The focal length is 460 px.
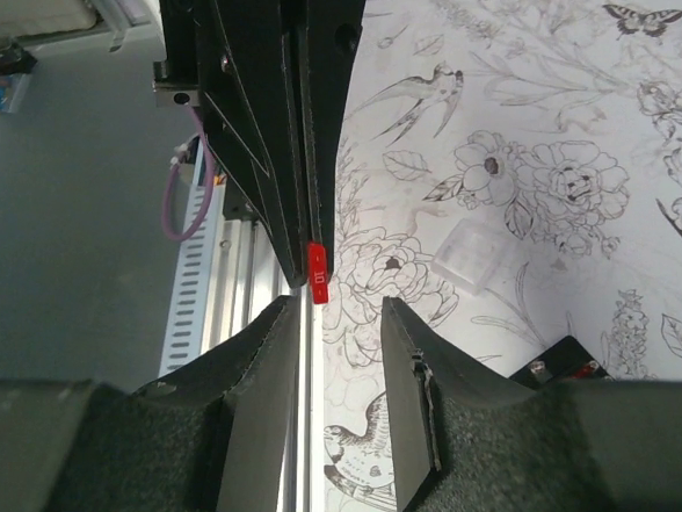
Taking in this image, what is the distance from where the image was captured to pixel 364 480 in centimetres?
36.6

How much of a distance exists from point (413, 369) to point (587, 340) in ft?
1.17

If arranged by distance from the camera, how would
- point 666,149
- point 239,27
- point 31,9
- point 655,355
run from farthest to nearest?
point 31,9, point 666,149, point 655,355, point 239,27

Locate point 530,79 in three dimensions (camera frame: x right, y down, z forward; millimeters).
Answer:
(223, -207, 528)

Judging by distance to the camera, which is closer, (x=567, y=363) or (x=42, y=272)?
(x=567, y=363)

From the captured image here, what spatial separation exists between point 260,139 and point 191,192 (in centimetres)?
41.9

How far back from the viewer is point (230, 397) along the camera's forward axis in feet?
0.23

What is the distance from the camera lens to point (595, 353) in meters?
0.38

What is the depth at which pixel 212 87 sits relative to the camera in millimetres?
169

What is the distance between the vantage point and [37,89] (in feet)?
2.31

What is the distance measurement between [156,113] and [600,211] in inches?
22.05

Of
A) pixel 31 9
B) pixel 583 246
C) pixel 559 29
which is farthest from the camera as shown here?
pixel 31 9

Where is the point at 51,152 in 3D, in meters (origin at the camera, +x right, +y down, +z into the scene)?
(-0.400, -0.143, 0.627)

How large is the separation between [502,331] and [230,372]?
359 millimetres

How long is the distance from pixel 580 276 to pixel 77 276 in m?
0.53

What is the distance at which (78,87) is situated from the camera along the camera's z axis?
687mm

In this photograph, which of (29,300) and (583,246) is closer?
(583,246)

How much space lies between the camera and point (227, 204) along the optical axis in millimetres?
510

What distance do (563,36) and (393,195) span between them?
0.31 m

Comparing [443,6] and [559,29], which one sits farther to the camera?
[443,6]

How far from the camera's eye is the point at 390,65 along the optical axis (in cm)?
58.2

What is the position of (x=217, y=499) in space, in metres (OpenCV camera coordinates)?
(-0.018, 0.035, 0.065)

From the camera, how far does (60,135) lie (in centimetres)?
64.1
